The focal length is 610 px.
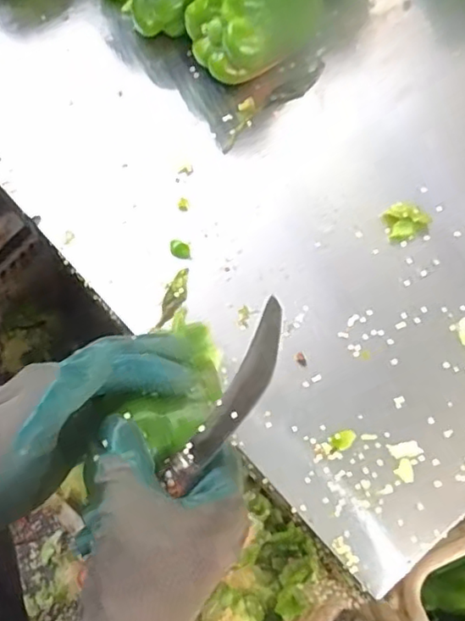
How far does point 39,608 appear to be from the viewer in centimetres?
73.4

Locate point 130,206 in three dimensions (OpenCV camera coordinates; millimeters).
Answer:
(-96, -93, 569)

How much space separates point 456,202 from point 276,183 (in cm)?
16.5

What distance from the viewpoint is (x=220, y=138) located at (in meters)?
0.619

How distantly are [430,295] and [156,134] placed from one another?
0.296m

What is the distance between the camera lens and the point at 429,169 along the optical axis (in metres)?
0.619

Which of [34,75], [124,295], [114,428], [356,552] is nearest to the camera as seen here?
[114,428]

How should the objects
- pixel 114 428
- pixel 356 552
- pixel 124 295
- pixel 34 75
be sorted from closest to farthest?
1. pixel 114 428
2. pixel 356 552
3. pixel 124 295
4. pixel 34 75

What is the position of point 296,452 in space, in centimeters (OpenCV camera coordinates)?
(5.2, 11.8, 49.5)

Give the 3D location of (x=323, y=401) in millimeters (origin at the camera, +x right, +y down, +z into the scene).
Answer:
(75, 79, 514)

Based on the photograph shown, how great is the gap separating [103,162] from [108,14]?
18.7 cm

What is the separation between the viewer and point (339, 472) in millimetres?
491

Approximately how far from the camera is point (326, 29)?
0.671 m

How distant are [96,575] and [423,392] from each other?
33.2 cm

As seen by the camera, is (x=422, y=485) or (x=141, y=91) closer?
(x=422, y=485)

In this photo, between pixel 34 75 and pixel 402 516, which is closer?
pixel 402 516

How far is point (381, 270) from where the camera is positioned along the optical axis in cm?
57.5

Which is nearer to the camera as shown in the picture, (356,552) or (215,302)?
(356,552)

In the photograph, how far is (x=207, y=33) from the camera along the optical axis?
60.9 centimetres

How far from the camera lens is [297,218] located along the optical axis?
1.941 feet

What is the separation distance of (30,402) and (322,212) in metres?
0.361

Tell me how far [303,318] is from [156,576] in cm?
29.3

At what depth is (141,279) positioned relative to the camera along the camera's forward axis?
1.782 feet
